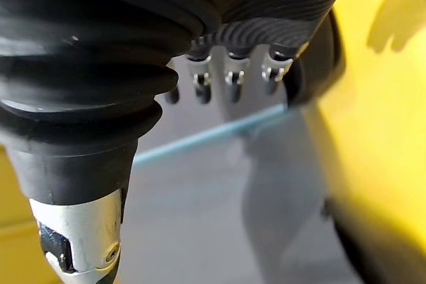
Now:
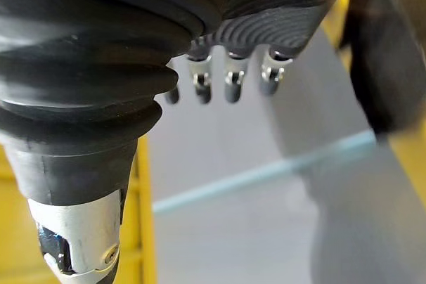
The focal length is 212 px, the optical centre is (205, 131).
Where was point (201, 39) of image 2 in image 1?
on the gripper
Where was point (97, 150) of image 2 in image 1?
on the gripper
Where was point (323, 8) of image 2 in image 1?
on the gripper
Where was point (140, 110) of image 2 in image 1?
on the gripper
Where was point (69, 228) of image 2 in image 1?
on the gripper
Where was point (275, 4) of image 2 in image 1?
on the gripper
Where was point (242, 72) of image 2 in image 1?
on the gripper
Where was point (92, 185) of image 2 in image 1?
on the gripper
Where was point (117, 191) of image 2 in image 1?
on the gripper
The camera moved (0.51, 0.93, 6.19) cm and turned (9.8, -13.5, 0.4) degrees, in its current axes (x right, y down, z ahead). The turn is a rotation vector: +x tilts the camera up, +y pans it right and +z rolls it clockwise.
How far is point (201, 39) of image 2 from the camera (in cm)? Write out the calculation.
Match in image 1: it moves with the camera, so can't triangulate
Depth: about 8.5 cm
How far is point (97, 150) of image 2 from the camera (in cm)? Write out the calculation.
Match in image 1: it moves with the camera, so can't triangulate
Depth: about 5.3 cm
